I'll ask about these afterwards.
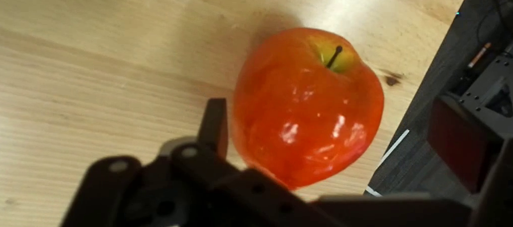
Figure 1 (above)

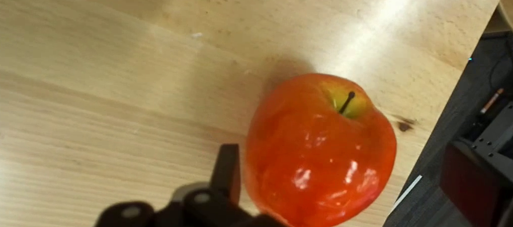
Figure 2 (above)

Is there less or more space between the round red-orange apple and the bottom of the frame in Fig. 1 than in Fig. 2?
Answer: More
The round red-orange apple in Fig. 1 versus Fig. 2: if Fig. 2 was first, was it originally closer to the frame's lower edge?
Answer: Yes
